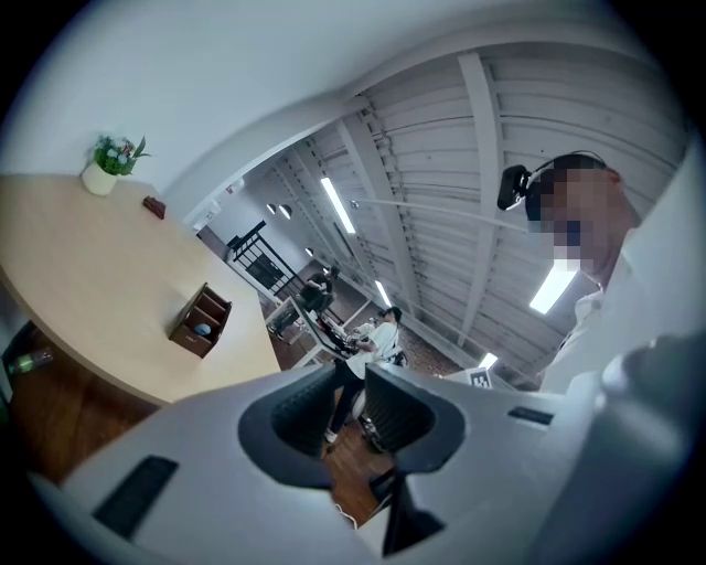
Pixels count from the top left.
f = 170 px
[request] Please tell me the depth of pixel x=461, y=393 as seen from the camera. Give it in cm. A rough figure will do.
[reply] 6 centimetres.
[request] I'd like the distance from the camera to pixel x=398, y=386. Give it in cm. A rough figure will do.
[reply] 7 centimetres.
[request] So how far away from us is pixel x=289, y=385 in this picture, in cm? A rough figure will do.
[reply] 7 centimetres.
